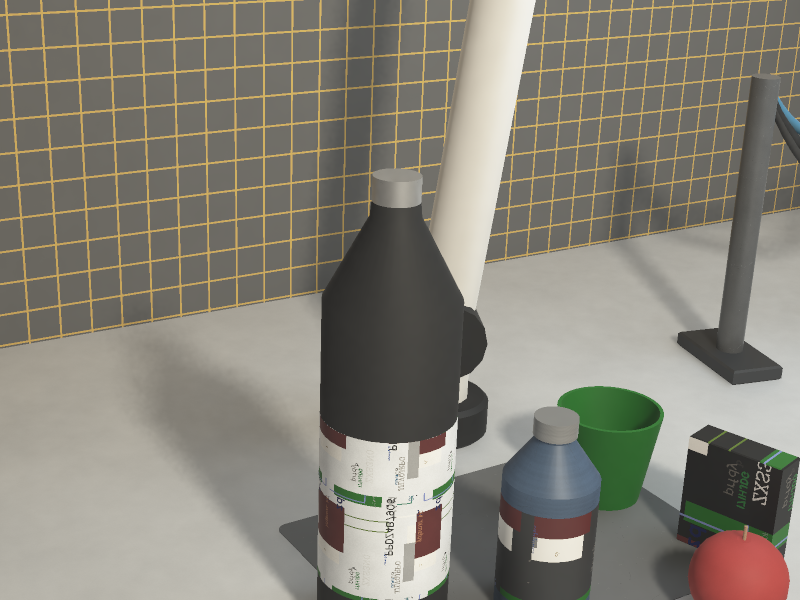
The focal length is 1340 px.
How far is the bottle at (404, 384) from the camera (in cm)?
82.9
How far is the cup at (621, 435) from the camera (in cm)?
110.2
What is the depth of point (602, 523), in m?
1.03
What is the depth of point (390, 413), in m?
0.80
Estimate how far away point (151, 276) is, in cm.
136.4
